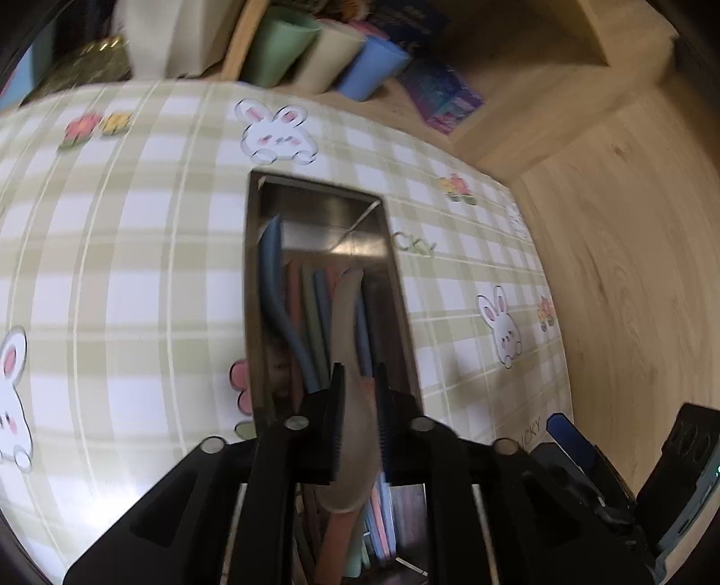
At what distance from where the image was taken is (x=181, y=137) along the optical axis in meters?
0.163

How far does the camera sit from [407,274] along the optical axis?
23.6 cm

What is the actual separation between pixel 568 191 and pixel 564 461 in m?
0.499

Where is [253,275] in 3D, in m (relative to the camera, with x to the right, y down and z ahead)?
(-0.050, -0.011, 0.125)

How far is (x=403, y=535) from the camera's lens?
5.50 inches

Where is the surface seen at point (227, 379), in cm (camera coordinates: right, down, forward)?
(-7.3, 4.5, 13.8)

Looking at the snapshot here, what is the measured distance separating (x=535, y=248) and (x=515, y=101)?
11.03 inches

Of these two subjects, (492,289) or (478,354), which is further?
(492,289)

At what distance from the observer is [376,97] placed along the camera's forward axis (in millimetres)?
382

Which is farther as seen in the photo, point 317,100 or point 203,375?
point 317,100

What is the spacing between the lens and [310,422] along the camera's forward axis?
0.080 meters

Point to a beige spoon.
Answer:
(349,324)

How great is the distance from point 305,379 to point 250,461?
84 mm

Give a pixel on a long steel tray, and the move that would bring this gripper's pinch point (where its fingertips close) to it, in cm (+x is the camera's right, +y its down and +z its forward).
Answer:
(252, 288), offset (-4.9, -4.0, -0.7)

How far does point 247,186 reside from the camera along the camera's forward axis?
139mm

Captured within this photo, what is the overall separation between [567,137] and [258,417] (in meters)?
0.602

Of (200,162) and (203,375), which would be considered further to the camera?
(200,162)

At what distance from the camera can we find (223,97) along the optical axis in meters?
0.195

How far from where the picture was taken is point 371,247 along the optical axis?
0.630ft
